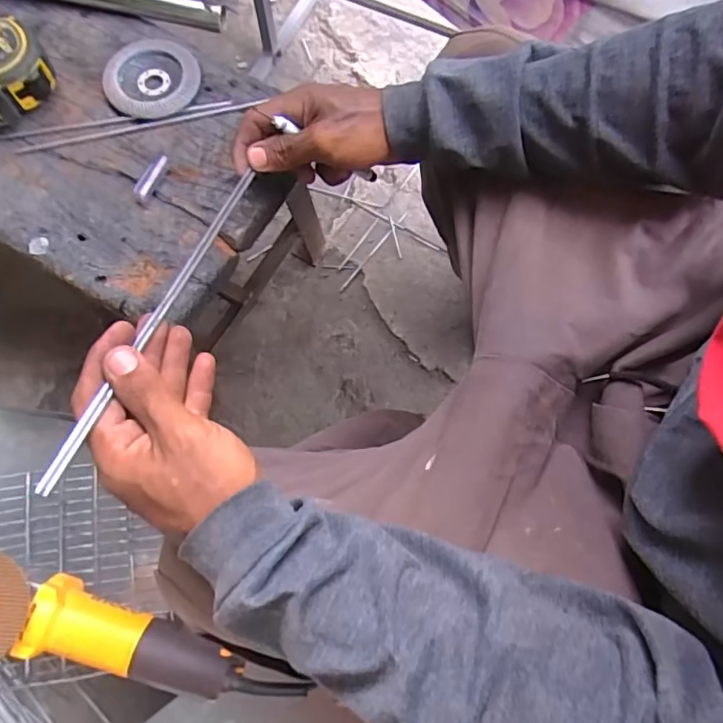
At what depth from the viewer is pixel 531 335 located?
1.237ft

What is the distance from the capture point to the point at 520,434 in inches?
14.60

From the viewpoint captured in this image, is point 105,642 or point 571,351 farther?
point 105,642

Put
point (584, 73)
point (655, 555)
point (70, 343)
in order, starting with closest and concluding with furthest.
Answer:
point (655, 555), point (584, 73), point (70, 343)

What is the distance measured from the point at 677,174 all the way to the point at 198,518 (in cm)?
35.5

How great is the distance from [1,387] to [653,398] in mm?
862

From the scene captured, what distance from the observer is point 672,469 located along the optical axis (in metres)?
0.327

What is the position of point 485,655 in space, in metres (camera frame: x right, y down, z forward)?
(0.056, 0.131, 0.243)

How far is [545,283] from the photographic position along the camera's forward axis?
39.4 cm

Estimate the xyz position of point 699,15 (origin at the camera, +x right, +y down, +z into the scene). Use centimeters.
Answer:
(19.6, -20.0, 30.9)

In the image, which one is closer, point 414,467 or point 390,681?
point 390,681

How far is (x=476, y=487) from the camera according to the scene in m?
0.341

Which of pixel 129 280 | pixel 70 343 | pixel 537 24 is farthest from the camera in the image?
pixel 70 343

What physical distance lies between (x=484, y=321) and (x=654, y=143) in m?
0.155

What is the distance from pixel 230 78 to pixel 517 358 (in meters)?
0.360

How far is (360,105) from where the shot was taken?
39.2cm

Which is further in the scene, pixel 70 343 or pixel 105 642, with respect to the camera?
pixel 70 343

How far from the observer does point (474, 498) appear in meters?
0.338

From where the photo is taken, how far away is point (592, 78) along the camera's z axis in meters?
0.336

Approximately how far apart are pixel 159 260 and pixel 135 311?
4.6 centimetres

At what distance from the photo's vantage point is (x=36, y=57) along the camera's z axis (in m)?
0.444

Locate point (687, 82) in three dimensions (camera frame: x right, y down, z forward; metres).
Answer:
(0.192, -0.164, 0.315)

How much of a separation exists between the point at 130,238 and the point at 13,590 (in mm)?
342
